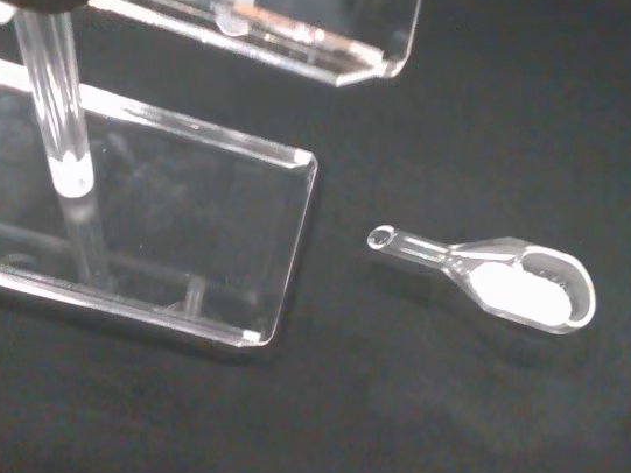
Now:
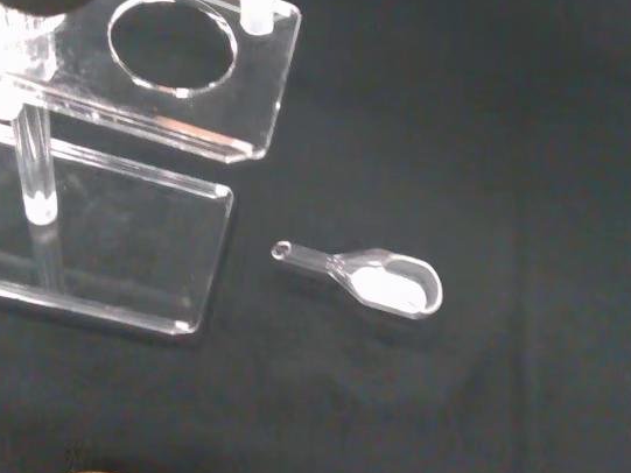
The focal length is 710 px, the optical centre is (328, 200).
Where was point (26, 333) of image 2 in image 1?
[48, 339]
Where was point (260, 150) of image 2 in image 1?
[395, 62]
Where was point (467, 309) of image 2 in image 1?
[625, 321]
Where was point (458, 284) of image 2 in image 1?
[613, 285]
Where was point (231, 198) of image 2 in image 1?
[314, 168]
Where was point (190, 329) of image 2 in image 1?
[262, 341]
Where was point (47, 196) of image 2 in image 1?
[79, 159]
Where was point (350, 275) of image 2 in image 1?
[470, 273]
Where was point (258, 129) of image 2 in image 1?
[392, 27]
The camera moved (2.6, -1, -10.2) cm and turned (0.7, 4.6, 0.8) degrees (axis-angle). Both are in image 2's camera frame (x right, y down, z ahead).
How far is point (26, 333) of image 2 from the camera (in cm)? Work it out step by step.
In image 1: (48, 339)
Lens distortion: small
Without the rotation = (48, 339) rotated by (-0.7, -4.6, -0.8) degrees = (-19, 358)
Disparity in x = -19 - 26 = -45 px
Pixels from centre = -19 - 328 = -347 px
Depth = (focal length * move right - pixels from centre * move ahead) / disparity = (710 * 2.6 - (-347) * (-10.2)) / (-45) = (1846 - 3539.4) / (-45) = -1693.4 / (-45) = 37.6 cm
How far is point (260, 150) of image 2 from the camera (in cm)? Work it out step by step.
In image 1: (395, 62)
Lens distortion: small
Without the rotation = (395, 62) rotated by (-0.7, -4.6, -0.8) degrees = (336, 71)
Disparity in y = 71 - 150 = -79 px
Pixels from centre = 71 - 200 = -129 px
Depth = (focal length * move down - pixels from centre * move ahead) / disparity = (710 * (-1) - (-129) * (-10.2)) / (-79) = (-710 - 1315.8) / (-79) = -2025.8 / (-79) = 25.6 cm
